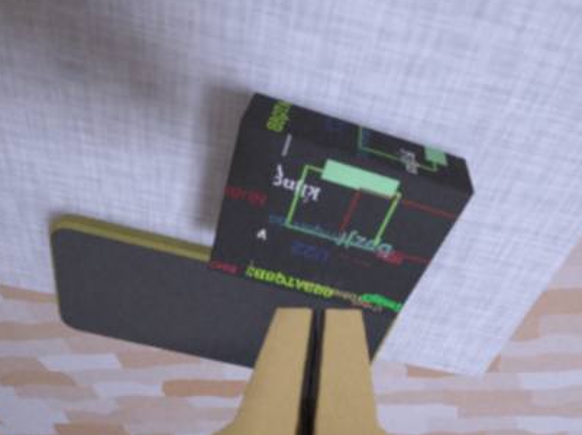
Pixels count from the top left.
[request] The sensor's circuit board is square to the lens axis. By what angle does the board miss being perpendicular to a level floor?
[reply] 49 deg
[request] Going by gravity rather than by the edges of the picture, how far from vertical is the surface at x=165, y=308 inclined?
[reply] 90 deg
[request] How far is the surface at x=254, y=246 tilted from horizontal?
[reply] 0 deg
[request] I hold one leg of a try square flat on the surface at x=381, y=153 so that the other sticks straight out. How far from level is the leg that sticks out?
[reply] 0 deg
